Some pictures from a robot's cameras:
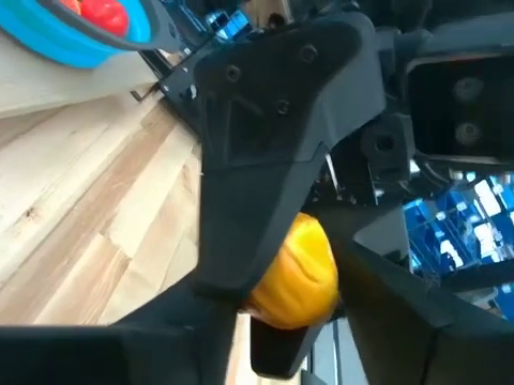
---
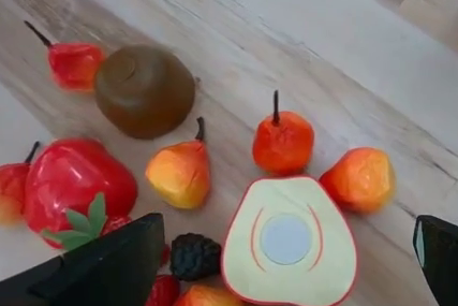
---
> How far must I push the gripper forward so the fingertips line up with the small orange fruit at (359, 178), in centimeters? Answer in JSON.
{"answer_cm": 3.9}
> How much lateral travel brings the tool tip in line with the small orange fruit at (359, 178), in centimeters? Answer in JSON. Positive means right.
{"right_cm": 3.2}
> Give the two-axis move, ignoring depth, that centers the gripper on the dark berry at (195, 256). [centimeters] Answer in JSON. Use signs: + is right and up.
{"right_cm": -3.9, "up_cm": -3.8}
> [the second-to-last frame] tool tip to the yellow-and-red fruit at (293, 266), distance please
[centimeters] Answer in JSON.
{"answer_cm": 2.1}
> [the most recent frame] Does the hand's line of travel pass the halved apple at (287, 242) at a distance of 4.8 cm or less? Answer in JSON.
{"answer": true}
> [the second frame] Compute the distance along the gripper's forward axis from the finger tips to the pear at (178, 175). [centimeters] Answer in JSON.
{"answer_cm": 5.3}
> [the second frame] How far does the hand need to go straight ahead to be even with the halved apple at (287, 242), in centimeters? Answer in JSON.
{"answer_cm": 3.0}
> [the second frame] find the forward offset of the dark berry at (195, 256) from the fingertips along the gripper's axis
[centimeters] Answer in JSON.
{"answer_cm": 4.0}
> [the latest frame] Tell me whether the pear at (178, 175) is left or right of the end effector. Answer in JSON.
{"answer": "left"}
